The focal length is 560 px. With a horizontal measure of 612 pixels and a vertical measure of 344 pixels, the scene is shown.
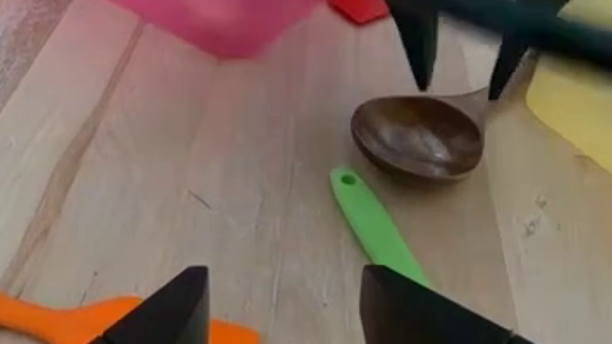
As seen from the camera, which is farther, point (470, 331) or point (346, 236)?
point (346, 236)

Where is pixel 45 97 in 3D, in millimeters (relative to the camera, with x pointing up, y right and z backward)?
(37, -128, -260)

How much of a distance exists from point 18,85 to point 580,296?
271 millimetres

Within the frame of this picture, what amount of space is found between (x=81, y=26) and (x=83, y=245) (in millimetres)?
151

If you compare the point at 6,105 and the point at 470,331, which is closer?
the point at 470,331

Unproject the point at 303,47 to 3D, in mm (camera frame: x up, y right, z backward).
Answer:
(72, -3, -327)

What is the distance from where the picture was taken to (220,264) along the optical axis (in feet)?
0.71

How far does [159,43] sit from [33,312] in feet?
0.57

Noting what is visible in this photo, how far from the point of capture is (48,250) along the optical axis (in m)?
0.20

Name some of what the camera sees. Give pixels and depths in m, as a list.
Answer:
- green plastic spoon (377, 231): 0.233 m

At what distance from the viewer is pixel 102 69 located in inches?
11.07

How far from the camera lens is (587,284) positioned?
24.6cm

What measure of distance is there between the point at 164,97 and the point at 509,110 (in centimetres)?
18.5

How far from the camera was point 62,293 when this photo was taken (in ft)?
0.63

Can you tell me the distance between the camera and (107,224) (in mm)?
217

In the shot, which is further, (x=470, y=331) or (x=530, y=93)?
(x=530, y=93)

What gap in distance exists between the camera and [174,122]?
26.4cm

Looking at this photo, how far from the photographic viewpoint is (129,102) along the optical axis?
0.882ft
